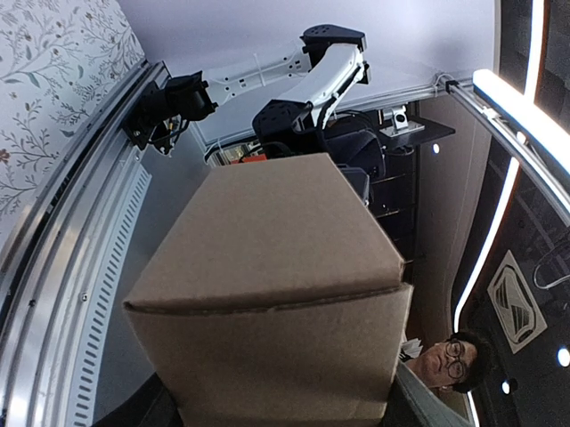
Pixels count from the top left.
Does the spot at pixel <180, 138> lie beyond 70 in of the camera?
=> No.
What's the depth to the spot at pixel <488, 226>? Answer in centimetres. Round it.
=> 303 cm.
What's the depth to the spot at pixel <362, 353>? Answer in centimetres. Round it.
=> 6 cm.
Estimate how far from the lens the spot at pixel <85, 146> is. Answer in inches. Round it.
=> 14 in.
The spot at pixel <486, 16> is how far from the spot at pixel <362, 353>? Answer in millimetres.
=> 948 mm.
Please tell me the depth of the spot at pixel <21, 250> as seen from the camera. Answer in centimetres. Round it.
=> 23 cm.
